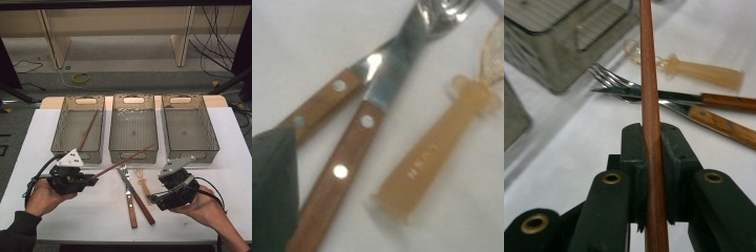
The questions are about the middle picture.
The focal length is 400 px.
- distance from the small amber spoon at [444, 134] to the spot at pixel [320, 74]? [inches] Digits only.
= 3.0
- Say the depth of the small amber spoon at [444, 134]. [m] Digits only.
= 0.184
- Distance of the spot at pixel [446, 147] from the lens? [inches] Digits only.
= 7.2
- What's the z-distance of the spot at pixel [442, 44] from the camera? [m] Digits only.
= 0.220
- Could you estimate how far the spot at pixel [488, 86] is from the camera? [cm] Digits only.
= 20.1
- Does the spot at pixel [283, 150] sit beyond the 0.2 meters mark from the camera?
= no
